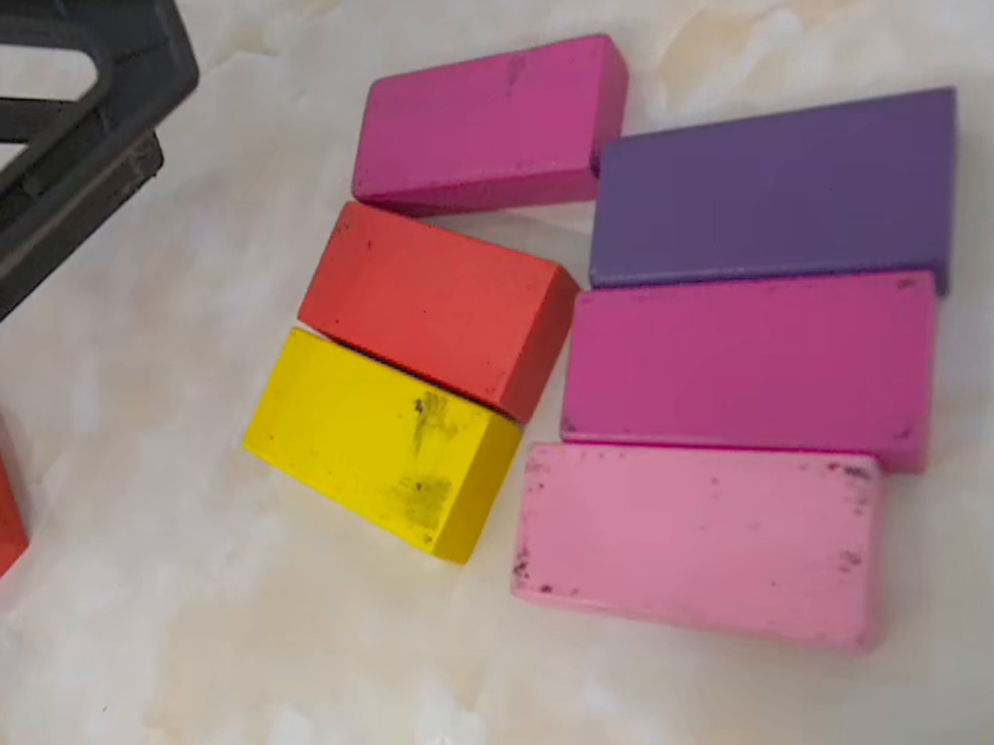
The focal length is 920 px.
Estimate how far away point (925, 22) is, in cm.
17.1
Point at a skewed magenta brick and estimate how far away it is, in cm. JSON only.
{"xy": [489, 120], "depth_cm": 20.3}
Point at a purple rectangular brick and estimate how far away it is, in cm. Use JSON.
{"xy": [775, 187], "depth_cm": 16.4}
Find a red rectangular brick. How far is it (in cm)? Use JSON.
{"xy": [441, 309], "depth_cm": 19.9}
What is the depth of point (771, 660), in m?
0.16
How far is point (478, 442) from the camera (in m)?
0.19
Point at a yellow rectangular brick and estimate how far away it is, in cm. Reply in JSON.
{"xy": [380, 444], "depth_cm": 20.0}
